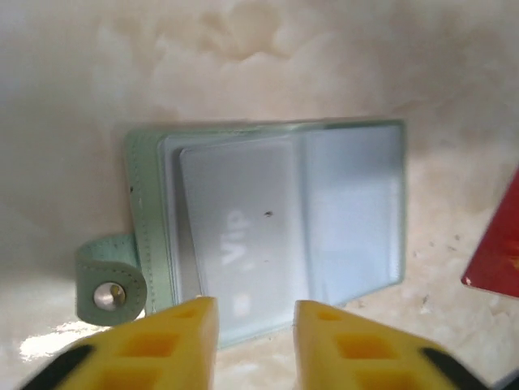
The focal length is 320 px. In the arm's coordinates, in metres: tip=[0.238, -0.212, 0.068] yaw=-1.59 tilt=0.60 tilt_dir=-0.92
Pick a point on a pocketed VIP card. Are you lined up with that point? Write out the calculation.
Pocketed VIP card: at (235, 219)
Going straight down, the gripper lands at: (199, 265)
Offset right in the picture ≈ 0.018 m
Offset up in the picture ≈ 0.019 m
Picture right, in the arm's axes = (cos(yaw), sin(yaw)) = (cos(-1.59), sin(-1.59)) = (-0.019, -1.000)
Picture up, in the arm's axes = (-sin(yaw), cos(yaw)) = (1.000, -0.019)
Move = offset right × picture right + offset up × picture up = 0.018 × (-0.019, -1.000) + 0.019 × (1.000, -0.019) = (0.019, -0.018) m
Target = tip + move = (0.238, -0.212) + (0.019, -0.018) = (0.257, -0.230) m
Length of the move = √(0.019² + (-0.018)²) = 0.026 m
Lined up (within 0.02 m)? 0.026 ≥ 0.02, so no
